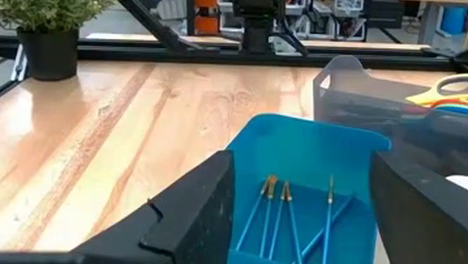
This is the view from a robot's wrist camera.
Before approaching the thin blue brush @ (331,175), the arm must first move 0.059 m right and 0.165 m down.
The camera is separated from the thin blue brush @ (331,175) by 0.411 m.
